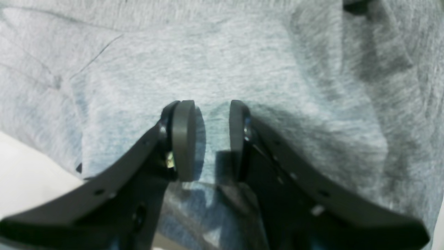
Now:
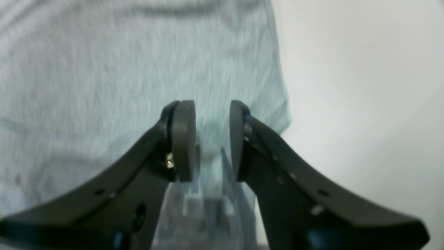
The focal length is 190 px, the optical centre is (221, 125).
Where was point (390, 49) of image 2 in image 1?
out of view
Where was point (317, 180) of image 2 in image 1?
on the gripper
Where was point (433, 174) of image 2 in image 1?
out of view
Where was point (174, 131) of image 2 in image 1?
on the gripper
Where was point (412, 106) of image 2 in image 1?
out of view
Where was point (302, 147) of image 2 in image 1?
out of view
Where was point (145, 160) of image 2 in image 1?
on the gripper
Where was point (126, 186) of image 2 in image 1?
on the gripper
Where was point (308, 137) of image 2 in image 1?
out of view
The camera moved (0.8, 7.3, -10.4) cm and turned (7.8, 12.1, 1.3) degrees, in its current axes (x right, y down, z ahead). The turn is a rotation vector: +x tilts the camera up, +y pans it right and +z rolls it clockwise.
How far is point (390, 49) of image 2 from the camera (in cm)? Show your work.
Match in image 1: out of view, so can't triangulate
Depth by eye ≈ 21.2 cm
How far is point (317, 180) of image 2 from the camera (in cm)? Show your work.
Match in image 1: it moves with the camera, so can't triangulate
Depth by eye ≈ 6.0 cm
